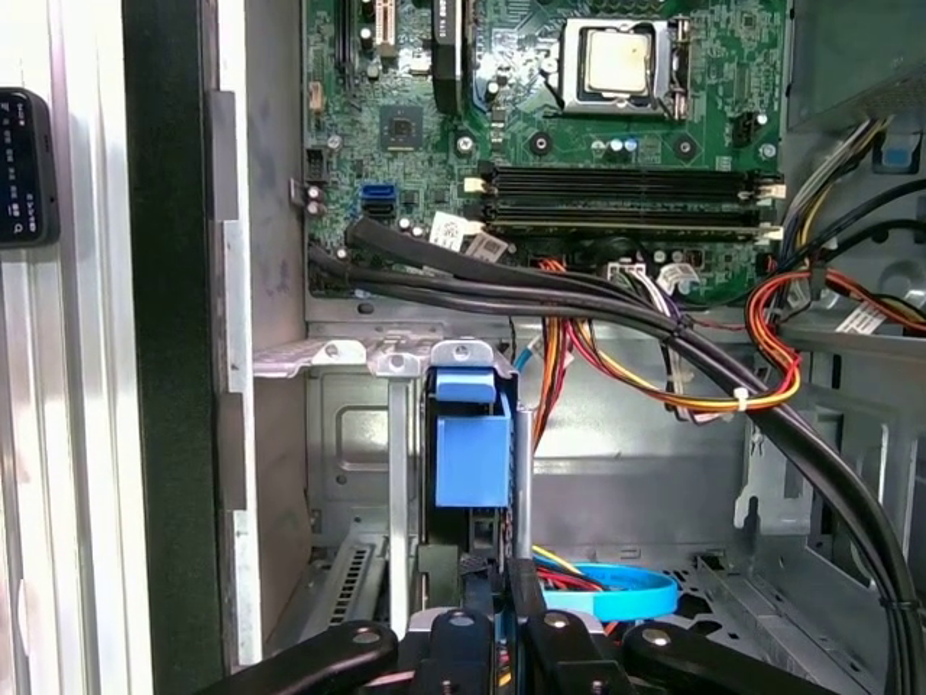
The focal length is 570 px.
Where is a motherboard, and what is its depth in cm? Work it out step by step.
Location: (593, 133)
Edge pixels: (306, 151), (776, 151)
Span in pixels = 776 − 306 = 470 px
True span ≈ 24.0 cm
Distance = focal length × true span / span in pixels = 570 × 24.0 / 470 = 29.1 cm
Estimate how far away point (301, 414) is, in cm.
30.5
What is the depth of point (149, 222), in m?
0.14
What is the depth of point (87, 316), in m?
0.31
